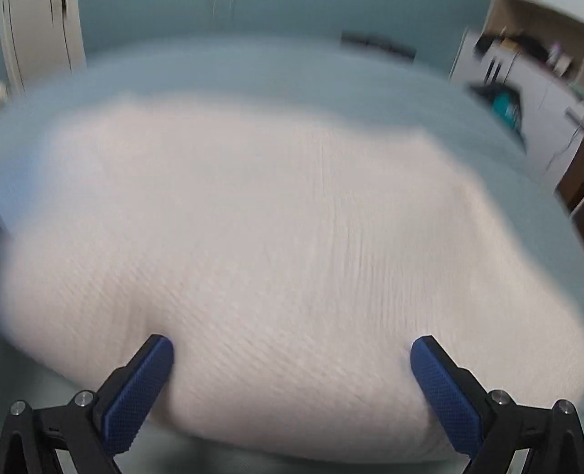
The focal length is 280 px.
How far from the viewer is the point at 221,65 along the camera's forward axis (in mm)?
567

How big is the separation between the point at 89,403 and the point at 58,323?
0.269 ft

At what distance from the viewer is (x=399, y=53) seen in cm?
132.9

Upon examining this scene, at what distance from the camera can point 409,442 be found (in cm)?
9.3

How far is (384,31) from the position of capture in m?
1.23

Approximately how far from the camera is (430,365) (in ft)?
0.30

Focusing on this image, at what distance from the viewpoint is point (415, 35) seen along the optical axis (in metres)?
1.22

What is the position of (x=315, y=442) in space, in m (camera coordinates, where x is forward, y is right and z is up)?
(0.094, 0.010, -0.086)

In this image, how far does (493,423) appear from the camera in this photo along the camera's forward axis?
47 mm

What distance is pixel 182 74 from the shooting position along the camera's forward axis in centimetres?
53.3

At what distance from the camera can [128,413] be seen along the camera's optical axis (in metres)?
0.06

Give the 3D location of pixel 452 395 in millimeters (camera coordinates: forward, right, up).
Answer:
(70, 53, -51)

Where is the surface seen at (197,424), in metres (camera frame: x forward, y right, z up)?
(0.092, -0.040, -0.077)
